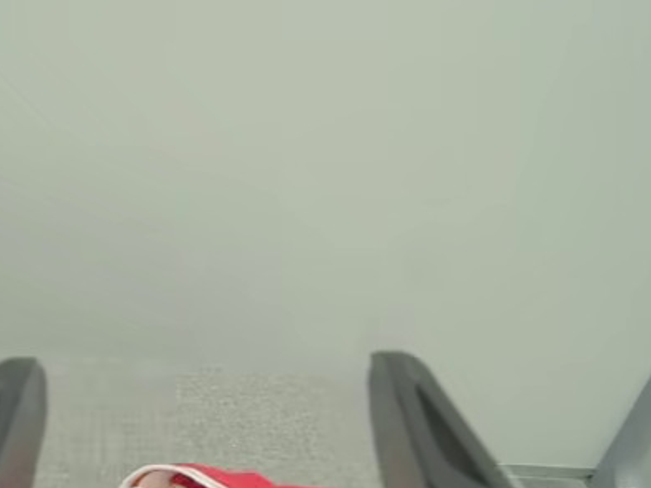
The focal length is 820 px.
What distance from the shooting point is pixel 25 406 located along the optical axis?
93 millimetres

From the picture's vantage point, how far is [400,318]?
2.652 feet

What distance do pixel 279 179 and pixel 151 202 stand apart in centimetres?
11.1

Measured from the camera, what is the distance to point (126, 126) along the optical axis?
2.117 ft

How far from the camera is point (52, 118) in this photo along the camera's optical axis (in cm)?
62.4

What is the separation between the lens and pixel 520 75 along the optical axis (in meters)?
0.737

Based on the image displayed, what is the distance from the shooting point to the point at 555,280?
0.845m

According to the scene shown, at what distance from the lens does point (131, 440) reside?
37.0cm

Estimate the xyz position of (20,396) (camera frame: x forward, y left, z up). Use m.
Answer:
(0.092, 0.036, -0.018)

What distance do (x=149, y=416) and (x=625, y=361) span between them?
2.181ft

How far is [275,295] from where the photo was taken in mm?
756

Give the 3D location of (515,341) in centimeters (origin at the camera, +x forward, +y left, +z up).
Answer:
(86.6, -18.9, -10.0)

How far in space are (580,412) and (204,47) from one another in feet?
1.917

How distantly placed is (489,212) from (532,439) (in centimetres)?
29.5

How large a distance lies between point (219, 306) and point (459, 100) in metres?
0.272

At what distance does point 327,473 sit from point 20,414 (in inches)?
12.61

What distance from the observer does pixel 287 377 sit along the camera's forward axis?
1.564 feet

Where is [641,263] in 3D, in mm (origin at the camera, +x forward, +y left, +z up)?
(870, -306, -22)
